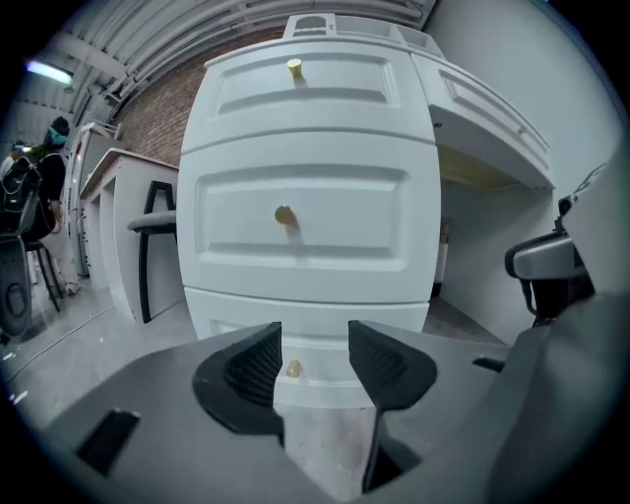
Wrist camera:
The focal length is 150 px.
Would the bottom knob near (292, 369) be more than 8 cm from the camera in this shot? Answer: yep
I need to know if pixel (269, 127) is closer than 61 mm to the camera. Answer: nope
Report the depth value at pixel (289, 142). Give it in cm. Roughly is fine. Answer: About 15 cm from the camera.
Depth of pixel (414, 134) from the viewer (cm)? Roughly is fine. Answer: Close to 14 cm.
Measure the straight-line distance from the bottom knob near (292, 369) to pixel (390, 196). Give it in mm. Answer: My estimate is 276 mm.
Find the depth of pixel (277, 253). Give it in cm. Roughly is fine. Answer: It's roughly 18 cm from the lens.
